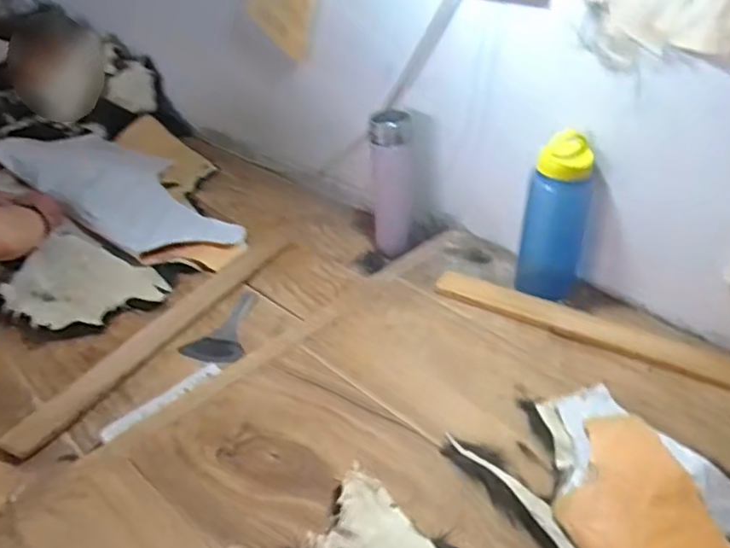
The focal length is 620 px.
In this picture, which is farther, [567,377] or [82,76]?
[82,76]

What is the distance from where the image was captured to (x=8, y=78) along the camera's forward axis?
5.191ft

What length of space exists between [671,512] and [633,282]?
1.109 feet

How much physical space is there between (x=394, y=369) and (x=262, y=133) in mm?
696

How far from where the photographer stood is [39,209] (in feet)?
3.32

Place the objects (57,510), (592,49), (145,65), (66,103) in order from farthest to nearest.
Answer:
1. (66,103)
2. (145,65)
3. (592,49)
4. (57,510)

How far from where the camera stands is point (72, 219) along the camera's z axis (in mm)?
1049

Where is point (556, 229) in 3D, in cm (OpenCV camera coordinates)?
(24.9, -5.8, 78.7)

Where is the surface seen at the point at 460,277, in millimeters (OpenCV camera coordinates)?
(136, 5, 874)

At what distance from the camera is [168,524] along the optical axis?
0.57 meters

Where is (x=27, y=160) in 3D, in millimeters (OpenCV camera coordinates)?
(-682, -229, 1301)

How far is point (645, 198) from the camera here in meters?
0.73

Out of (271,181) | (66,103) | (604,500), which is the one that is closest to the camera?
(604,500)

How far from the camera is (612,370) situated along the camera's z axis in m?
0.72

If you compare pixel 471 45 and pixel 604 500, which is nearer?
pixel 604 500

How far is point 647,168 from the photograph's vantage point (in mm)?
713

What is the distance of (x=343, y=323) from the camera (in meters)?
0.81

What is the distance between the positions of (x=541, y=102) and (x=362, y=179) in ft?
1.05

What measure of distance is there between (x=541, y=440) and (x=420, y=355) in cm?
18.3

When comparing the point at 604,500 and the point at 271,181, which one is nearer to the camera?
the point at 604,500

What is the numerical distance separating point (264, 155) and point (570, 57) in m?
0.74

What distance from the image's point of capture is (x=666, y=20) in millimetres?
617

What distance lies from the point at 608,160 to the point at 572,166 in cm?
4.9
